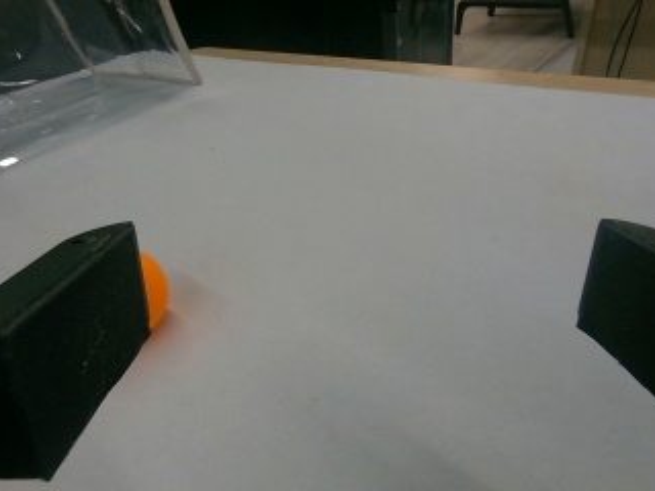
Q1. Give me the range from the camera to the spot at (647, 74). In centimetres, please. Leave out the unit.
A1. 104.7

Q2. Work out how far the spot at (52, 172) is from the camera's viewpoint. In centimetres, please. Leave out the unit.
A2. 35.1

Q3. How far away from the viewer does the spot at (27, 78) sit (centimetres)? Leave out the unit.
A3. 53.9

